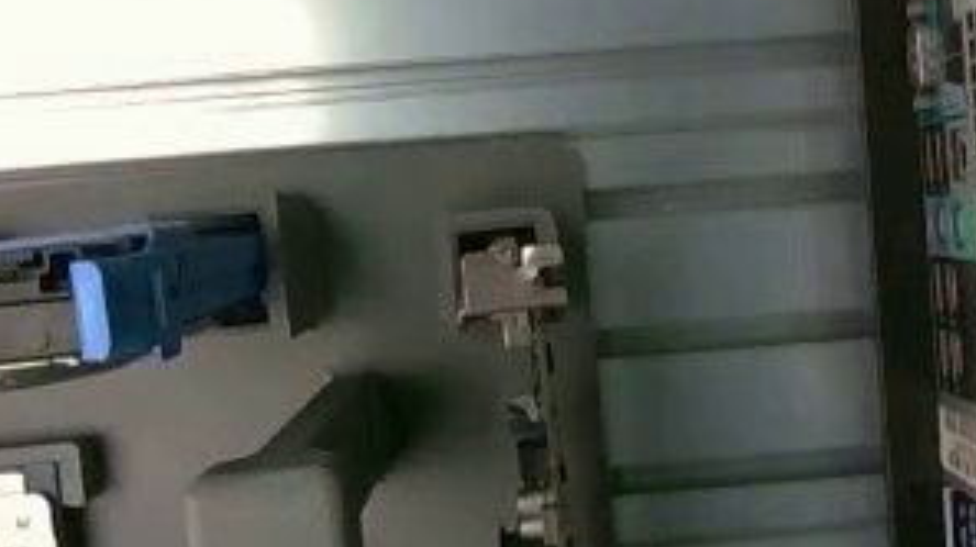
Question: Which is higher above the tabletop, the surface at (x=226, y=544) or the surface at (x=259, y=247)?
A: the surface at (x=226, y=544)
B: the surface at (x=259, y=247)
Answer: A

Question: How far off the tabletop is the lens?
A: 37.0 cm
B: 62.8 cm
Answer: A

